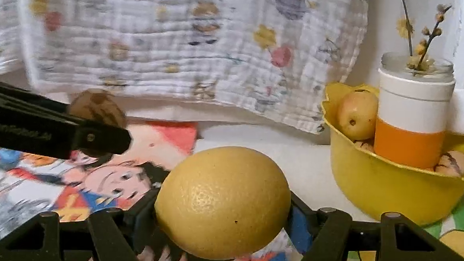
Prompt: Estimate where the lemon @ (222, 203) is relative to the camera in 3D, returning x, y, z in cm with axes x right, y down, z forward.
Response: [0.1, 2.9, 10.9]

